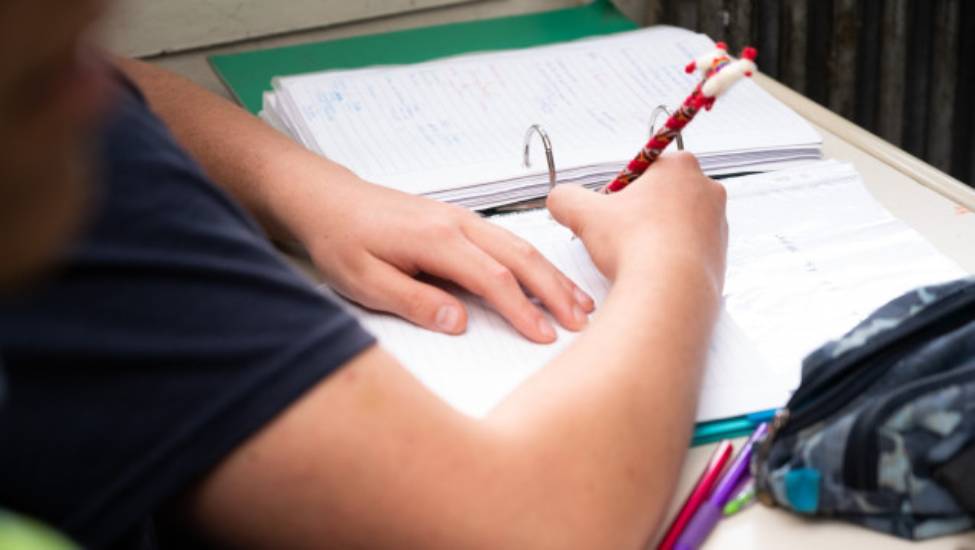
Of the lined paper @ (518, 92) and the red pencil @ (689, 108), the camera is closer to the red pencil.
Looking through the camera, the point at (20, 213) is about sixteen inches away.
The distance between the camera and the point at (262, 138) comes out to thirty-two inches.
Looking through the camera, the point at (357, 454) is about twenty-two inches away.
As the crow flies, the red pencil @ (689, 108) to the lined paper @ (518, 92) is nine inches.
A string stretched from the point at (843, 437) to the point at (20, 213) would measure thirteen inches.
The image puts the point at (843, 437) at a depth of twenty-four inches.
